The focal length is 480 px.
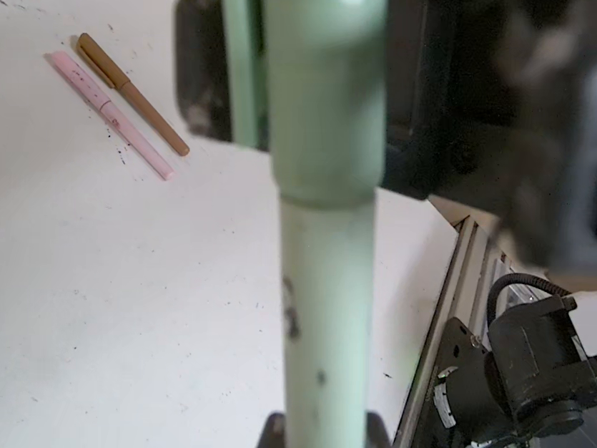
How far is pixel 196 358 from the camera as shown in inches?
13.98

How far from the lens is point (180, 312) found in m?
0.365

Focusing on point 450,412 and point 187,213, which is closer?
point 187,213

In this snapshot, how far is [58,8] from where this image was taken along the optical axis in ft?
1.457

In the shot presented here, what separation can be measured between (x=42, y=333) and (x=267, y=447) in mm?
268

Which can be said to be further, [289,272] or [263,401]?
[263,401]

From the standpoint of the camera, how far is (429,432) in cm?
43.3

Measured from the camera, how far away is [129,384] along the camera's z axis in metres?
0.321

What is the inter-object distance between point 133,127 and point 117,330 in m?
0.168

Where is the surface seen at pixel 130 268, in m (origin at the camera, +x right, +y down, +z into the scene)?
(-0.120, 0.028, 0.360)

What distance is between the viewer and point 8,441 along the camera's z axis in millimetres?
274

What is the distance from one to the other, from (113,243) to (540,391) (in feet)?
1.096

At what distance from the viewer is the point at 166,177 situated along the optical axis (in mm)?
416

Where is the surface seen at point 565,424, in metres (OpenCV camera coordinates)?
(0.201, 0.138, 0.364)

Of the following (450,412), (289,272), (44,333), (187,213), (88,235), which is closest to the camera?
(289,272)

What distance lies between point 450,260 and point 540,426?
269 millimetres

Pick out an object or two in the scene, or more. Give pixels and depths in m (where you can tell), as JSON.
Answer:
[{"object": "matching green cap", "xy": [323, 37]}, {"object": "pale green pen", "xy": [323, 320]}, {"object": "brown pen", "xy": [134, 91], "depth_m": 0.432}]

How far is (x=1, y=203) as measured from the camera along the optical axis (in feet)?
1.079
